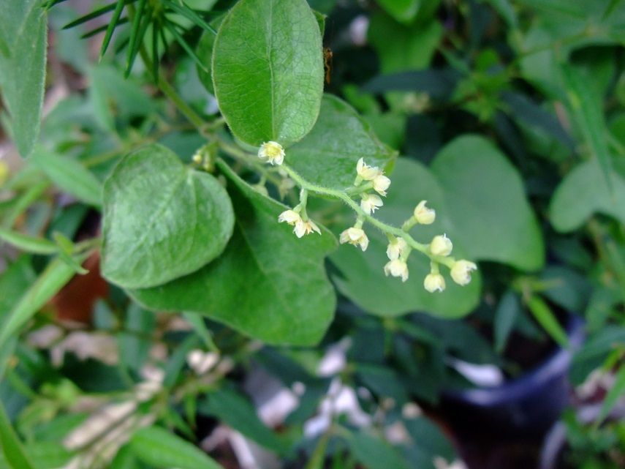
So how far away from us is the blade of grass at column 588, row 117 in this picture? (in inches) Roughly is fine.
=> 8
Estimate how far from the lens the heart-shaped green leaf at column 258, row 276 is. (in inches) Roughly is fine.
=> 7
Give me the range from the camera to the blurred green leaf at column 417, row 82. (in inches) Roughly is fine.
=> 9
In this photo, does the small orange insect lie less than 3.2 inches from the point the shot was taken from? (yes/no)
=> no
For this image, determine the depth of the surface at column 367, row 183. (in inches) Roughly is fine.
=> 6
